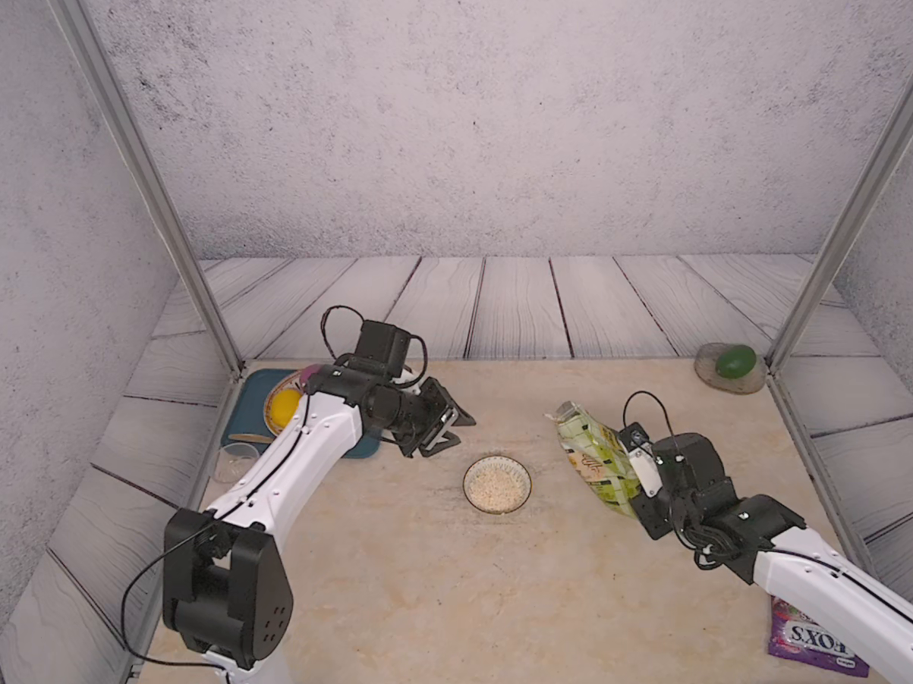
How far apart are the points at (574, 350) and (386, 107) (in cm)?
62.4
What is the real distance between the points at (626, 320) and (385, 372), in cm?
67.3
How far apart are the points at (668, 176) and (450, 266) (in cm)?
41.1
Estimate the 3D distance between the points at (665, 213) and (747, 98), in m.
0.20
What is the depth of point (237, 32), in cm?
80.2
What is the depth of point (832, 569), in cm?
51.4
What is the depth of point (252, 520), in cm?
48.6
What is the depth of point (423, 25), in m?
0.80
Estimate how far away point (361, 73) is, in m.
0.84
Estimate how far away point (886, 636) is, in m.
0.46
